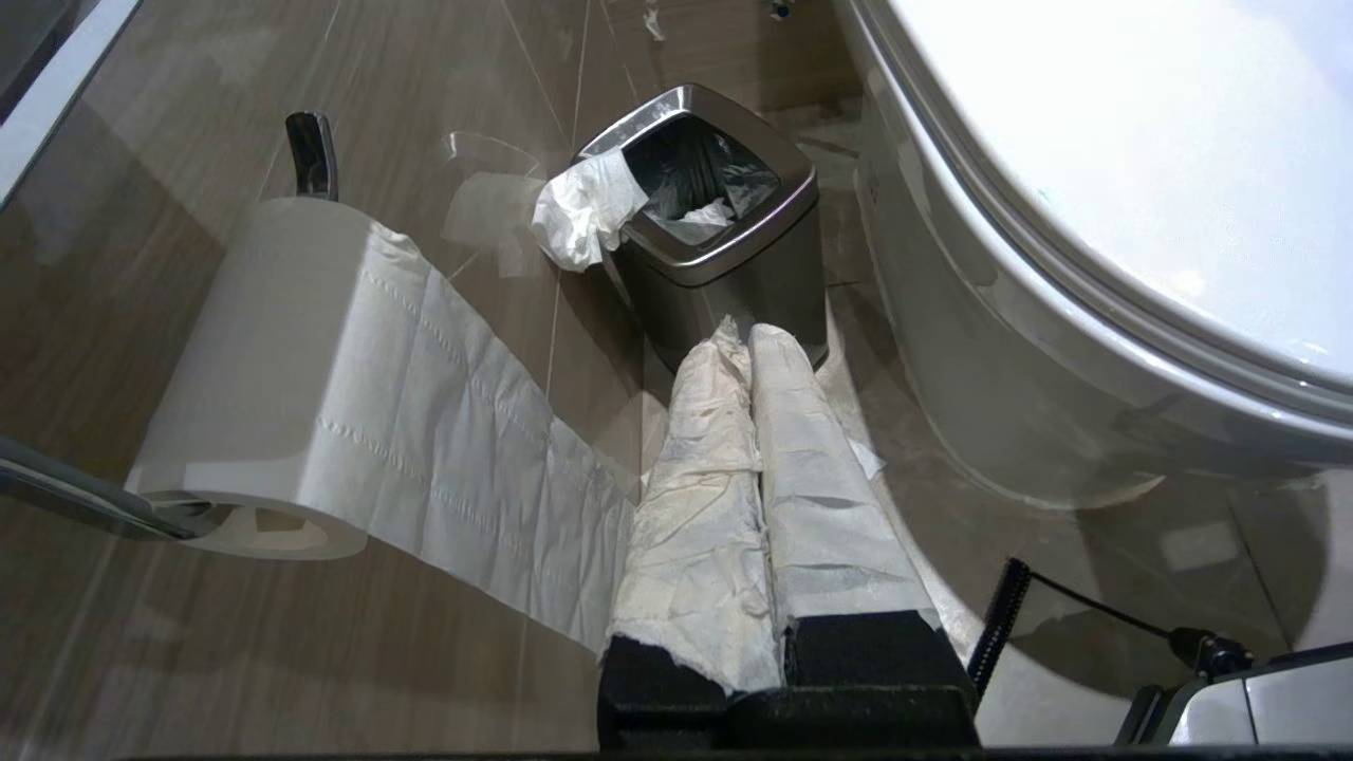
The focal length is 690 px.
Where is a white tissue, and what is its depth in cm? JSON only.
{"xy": [594, 197], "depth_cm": 64.4}
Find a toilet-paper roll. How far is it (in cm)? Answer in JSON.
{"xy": [354, 421], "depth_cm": 20.3}
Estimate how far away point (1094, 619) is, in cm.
62.0
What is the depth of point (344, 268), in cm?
22.0
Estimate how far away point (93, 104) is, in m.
0.232
